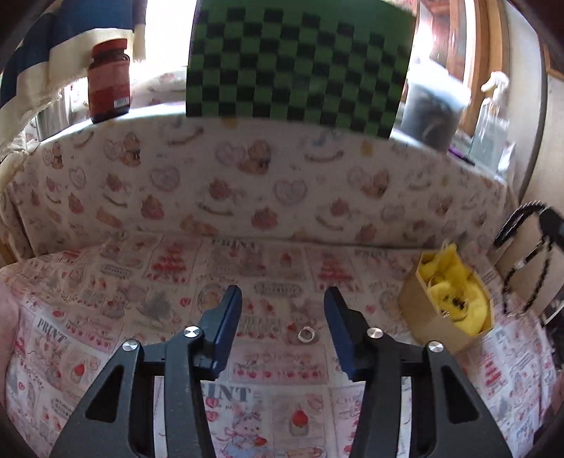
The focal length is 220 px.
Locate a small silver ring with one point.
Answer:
(306, 334)

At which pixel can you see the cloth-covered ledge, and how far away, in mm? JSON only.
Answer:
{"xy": [247, 169], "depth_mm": 198}

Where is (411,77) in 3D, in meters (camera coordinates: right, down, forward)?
(0.169, -0.204, 0.184)

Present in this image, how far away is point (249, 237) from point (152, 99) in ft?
0.78

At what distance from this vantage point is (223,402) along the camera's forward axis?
0.11 m

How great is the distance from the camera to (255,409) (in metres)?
0.11

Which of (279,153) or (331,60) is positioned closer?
(331,60)

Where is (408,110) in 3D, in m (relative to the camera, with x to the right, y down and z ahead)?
(0.169, -0.165, 0.213)

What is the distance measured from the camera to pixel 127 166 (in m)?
0.18

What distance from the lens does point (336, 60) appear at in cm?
11.6

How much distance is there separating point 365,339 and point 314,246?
0.608 feet

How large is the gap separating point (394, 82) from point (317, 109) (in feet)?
0.24

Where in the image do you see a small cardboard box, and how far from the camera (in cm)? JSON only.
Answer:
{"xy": [434, 317], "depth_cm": 14.2}

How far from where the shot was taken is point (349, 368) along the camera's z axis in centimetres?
6.7

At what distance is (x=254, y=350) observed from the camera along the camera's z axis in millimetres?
147

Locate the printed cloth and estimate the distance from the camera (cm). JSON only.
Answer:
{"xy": [106, 317], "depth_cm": 13.8}

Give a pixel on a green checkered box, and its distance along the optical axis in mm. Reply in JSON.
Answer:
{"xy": [300, 67], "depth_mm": 120}

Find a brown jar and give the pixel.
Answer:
[108, 82]

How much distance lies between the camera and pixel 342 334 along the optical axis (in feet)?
0.27

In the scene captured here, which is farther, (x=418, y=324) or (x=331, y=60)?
(x=418, y=324)

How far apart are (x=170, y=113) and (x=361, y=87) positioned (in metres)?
0.16

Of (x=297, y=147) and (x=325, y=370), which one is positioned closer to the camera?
(x=325, y=370)

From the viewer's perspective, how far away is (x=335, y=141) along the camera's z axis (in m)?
0.18
